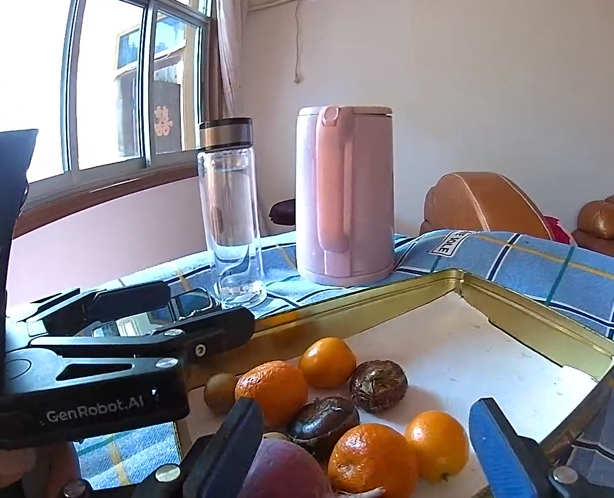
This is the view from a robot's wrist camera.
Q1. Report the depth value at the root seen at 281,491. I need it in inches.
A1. 4.4 inches from the camera.

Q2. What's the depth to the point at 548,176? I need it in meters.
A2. Close to 2.072 meters.

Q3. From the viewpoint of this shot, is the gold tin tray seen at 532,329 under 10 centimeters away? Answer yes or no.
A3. No.

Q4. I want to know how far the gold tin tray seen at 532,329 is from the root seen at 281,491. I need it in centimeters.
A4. Somewhere around 25.0 centimeters.

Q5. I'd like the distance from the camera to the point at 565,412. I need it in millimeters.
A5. The point at 565,412 sits about 175 millimeters away.

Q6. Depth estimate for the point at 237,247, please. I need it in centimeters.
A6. That's 38.9 centimeters.

